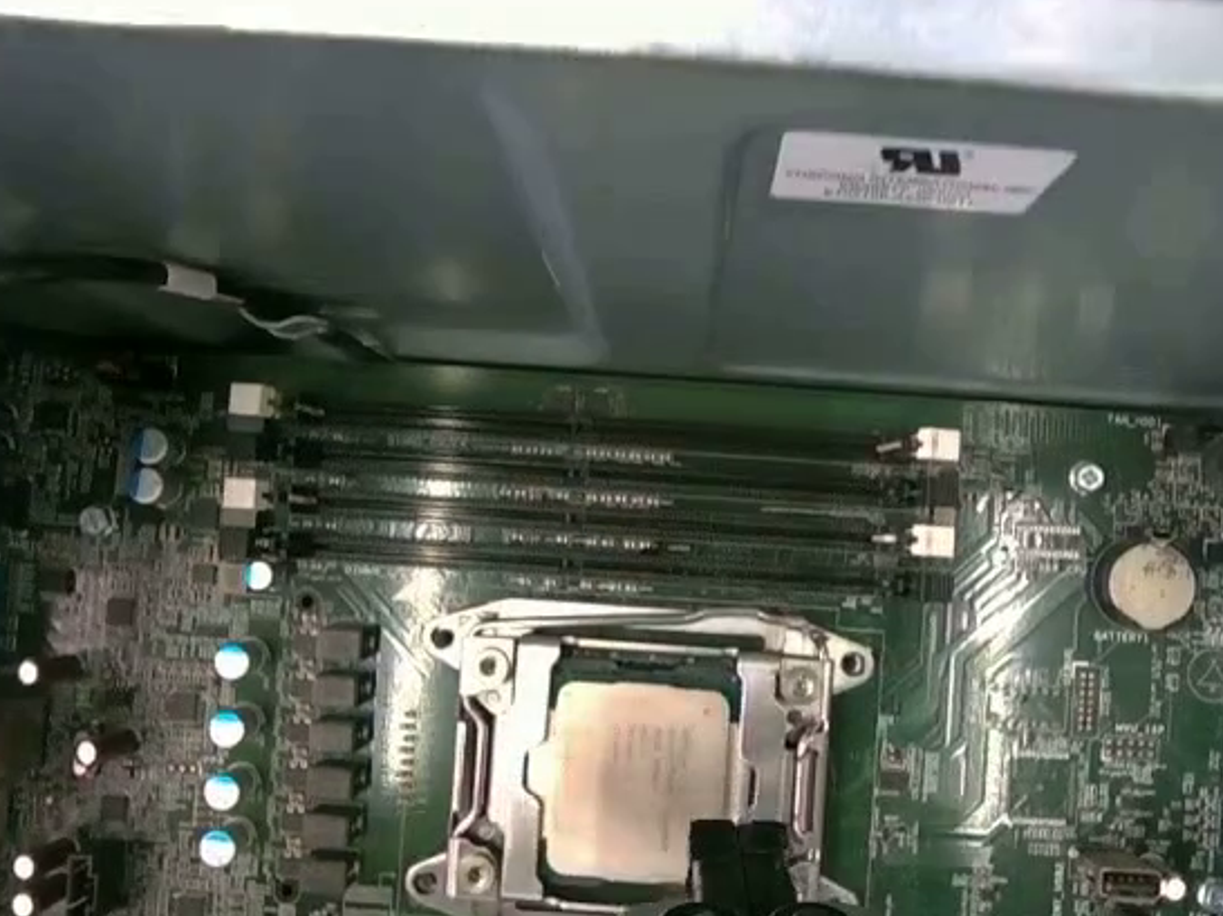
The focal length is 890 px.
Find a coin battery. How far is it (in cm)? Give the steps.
Position in the image: (1141, 578)
Edge pixels: (1105, 562), (1193, 606)
Span in the image = √((1193 − 1105)² + (606 − 562)²) = 98 px
Physical span ≈ 2.2 cm
Depth = focal length × physical span ÷ span in the image = 890 × 2.2 ÷ 98 = 20.0 cm
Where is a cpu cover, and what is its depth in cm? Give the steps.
Position in the image: (621, 637)
Edge pixels: (454, 765), (825, 783)
Span in the image = √((825 − 454)² + (783 − 765)²) = 371 px
Physical span ≈ 8.3 cm
Depth = focal length × physical span ÷ span in the image = 890 × 8.3 ÷ 371 = 19.9 cm
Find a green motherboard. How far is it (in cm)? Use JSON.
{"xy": [1044, 711], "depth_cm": 20.4}
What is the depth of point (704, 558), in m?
0.203
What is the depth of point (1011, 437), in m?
0.207
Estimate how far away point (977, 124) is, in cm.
8.4
